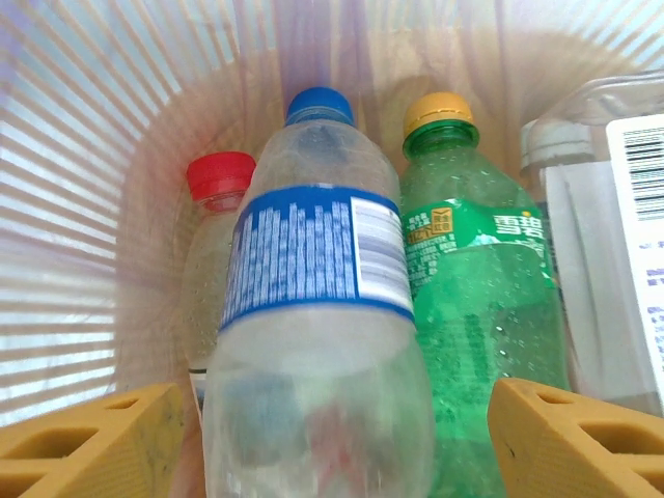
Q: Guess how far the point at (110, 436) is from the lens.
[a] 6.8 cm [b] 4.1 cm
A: a
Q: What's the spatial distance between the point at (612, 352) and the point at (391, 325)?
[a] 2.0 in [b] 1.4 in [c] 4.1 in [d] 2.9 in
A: d
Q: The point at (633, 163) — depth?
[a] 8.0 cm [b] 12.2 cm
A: b
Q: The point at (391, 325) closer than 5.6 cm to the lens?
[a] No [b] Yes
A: a
